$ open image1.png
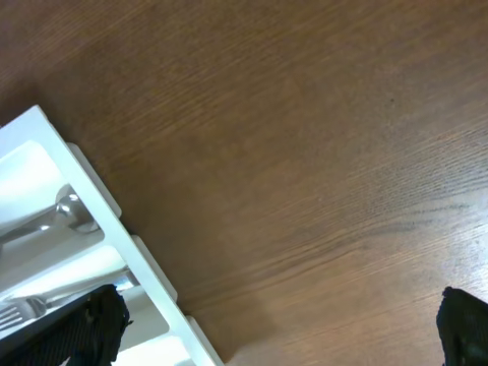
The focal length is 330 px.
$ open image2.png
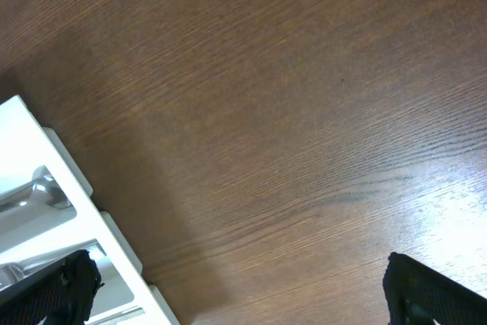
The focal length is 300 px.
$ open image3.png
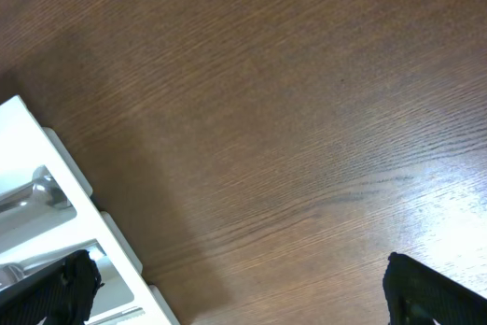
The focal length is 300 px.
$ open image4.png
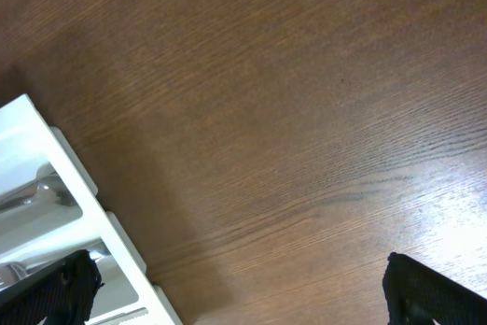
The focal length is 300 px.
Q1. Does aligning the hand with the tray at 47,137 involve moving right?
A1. no

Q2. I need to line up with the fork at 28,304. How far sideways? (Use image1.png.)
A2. left 267 millimeters

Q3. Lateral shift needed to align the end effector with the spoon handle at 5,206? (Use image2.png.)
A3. left 280 millimeters

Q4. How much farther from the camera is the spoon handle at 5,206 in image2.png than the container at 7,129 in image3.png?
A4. 67 millimeters

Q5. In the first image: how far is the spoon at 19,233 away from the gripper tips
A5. 368 millimeters

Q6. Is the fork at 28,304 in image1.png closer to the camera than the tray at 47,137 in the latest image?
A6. no

